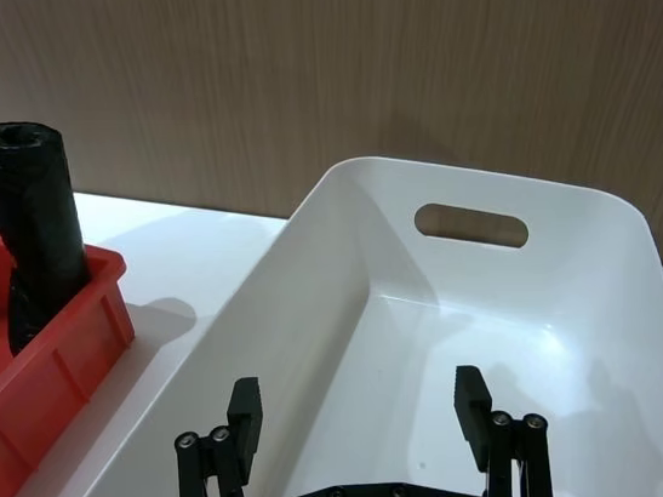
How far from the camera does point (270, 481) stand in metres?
0.272

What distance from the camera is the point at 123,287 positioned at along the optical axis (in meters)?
0.410

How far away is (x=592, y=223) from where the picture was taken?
28.7 cm

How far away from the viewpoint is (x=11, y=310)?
302mm

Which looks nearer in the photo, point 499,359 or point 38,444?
point 38,444

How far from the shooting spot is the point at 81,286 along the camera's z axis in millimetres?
304

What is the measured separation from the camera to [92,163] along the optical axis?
0.507 metres

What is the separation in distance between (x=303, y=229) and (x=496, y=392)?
16.2 cm

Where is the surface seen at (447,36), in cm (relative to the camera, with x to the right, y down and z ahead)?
(8.3, -15.2, 33.5)

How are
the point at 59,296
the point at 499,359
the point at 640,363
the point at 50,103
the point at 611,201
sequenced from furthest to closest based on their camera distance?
1. the point at 50,103
2. the point at 499,359
3. the point at 59,296
4. the point at 611,201
5. the point at 640,363

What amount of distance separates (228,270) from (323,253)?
13.3 cm

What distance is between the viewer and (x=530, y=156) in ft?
1.220

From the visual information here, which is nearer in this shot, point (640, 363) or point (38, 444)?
point (640, 363)

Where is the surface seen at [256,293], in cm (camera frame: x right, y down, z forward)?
(-3.8, 2.3, 24.3)

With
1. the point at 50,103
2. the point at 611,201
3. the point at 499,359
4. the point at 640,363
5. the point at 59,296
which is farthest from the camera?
the point at 50,103

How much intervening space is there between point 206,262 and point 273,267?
193 millimetres

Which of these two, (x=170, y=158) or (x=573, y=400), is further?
(x=170, y=158)

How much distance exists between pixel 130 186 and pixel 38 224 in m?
0.258

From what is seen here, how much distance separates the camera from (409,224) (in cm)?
34.5

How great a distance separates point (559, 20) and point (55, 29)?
414 mm

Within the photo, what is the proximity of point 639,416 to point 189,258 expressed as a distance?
1.172ft

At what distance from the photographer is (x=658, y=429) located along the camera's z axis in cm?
19.0

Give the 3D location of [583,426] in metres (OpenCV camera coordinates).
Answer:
(0.146, 0.103, 0.271)
